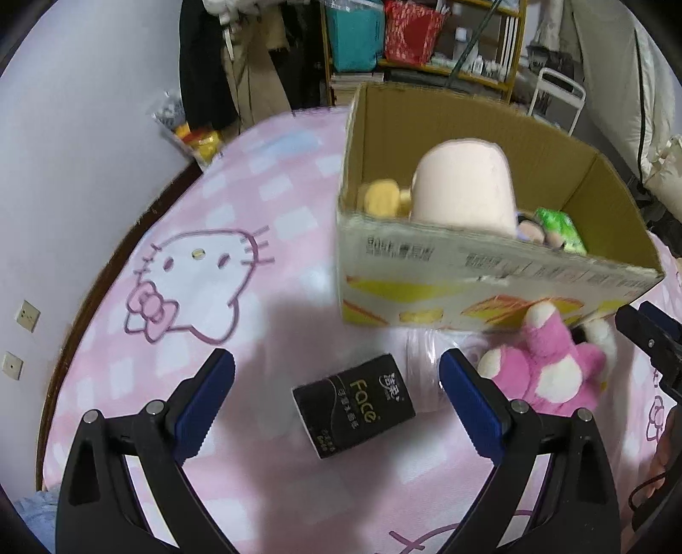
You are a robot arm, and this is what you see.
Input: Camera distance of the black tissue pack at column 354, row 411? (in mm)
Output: 134
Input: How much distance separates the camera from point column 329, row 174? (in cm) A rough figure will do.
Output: 27
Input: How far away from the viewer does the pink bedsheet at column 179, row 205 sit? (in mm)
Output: 292
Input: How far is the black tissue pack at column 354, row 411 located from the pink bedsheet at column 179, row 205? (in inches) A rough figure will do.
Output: 12
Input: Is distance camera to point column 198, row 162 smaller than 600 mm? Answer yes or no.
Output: no
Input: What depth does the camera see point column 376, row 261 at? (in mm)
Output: 106
